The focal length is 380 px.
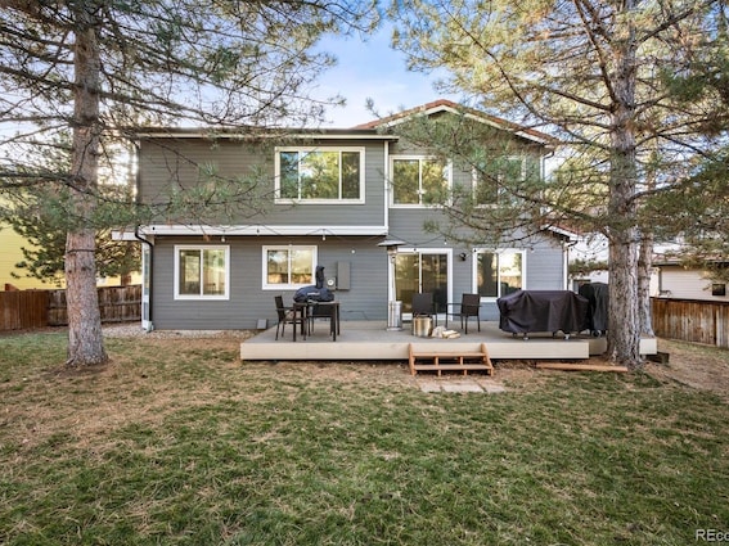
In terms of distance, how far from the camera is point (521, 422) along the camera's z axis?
419 centimetres

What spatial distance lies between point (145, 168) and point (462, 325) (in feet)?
29.7

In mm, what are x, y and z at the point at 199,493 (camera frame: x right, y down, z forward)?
(-1176, 1585, 2697)

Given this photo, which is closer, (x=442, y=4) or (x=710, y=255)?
(x=442, y=4)

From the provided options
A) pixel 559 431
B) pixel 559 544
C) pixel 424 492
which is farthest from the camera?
pixel 559 431

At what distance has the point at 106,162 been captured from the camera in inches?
296

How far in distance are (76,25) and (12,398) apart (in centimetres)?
452

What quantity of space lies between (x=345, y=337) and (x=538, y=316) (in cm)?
370

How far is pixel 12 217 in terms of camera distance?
15.6 ft

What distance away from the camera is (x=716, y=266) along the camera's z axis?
38.4 feet

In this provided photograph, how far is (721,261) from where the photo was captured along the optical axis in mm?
11199

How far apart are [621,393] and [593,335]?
96.5 inches

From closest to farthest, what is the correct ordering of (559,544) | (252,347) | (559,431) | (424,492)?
1. (559,544)
2. (424,492)
3. (559,431)
4. (252,347)

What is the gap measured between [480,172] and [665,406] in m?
3.83

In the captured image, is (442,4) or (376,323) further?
(376,323)

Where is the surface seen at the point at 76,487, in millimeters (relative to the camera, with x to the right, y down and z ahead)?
(-2112, 1578, 2774)

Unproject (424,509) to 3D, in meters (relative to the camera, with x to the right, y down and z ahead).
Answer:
(0.41, 1.61, 2.55)

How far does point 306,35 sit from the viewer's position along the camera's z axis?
4.95 meters

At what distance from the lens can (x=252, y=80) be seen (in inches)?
207

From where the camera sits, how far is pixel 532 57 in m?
6.01

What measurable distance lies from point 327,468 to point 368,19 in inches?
195

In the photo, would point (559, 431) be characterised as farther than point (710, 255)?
No

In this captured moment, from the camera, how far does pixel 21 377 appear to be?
579cm
